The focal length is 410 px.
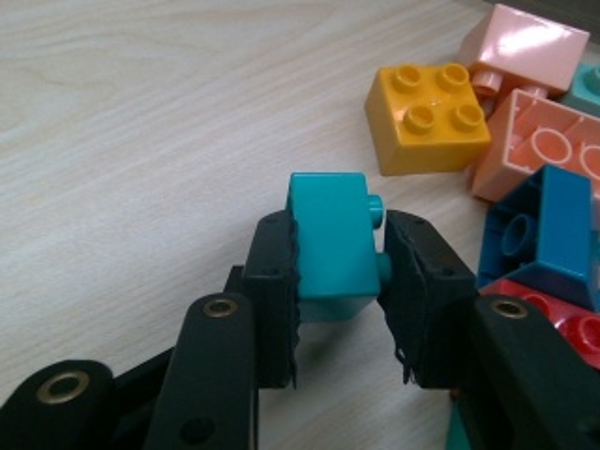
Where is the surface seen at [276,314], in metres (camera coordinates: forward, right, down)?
(0.074, -0.004, 0.016)

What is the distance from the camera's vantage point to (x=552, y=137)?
0.130m

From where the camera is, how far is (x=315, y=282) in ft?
0.284

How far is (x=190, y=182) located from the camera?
0.133 m

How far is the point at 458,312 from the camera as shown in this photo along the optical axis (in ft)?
0.241

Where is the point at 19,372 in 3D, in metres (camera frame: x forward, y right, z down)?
(0.108, -0.074, 0.039)

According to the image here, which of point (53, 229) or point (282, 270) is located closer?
point (282, 270)

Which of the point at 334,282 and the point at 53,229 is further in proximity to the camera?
the point at 53,229

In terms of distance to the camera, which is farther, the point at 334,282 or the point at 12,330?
the point at 12,330

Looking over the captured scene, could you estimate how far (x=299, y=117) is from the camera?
14.8 cm

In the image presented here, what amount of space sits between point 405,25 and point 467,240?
99mm

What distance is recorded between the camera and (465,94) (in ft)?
0.441

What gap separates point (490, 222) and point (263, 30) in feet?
0.371

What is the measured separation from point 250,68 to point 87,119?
6.0 centimetres

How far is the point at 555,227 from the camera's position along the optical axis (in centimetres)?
10.3

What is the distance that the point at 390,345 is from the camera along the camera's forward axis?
11.8 centimetres

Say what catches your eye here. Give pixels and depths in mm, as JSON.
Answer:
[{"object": "counter", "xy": [96, 141], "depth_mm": 136}]

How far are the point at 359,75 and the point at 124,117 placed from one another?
3.45 inches
